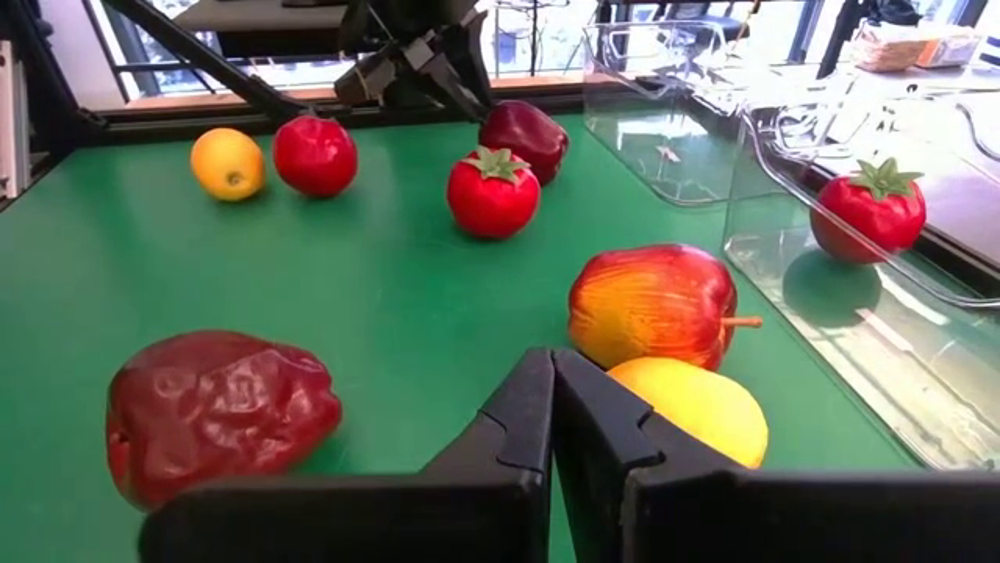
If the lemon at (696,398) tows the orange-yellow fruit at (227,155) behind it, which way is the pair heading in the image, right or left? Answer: right
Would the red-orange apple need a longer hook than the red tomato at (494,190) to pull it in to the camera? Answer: no
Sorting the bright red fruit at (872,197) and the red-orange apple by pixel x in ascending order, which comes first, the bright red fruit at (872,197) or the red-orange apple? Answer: the red-orange apple
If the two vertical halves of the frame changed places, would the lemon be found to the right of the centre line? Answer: no
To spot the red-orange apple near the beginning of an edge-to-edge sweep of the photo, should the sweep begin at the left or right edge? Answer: right
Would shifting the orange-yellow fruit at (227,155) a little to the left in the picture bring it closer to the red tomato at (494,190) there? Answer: no
